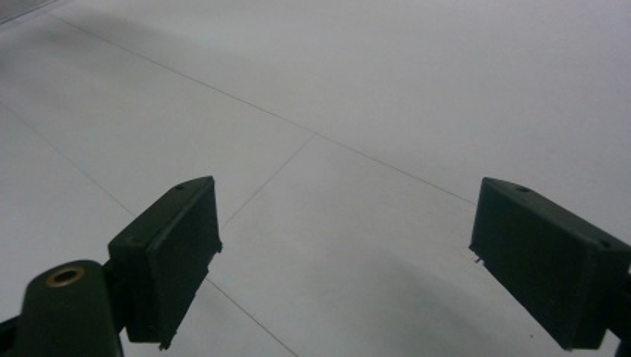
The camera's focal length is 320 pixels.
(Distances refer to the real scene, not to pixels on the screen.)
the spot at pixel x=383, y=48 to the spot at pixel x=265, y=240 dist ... 0.16 meters
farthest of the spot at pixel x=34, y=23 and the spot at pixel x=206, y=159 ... The spot at pixel x=34, y=23
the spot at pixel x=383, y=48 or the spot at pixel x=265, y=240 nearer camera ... The spot at pixel x=265, y=240
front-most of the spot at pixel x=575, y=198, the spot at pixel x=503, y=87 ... The spot at pixel x=575, y=198
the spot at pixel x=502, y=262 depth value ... 0.07 meters
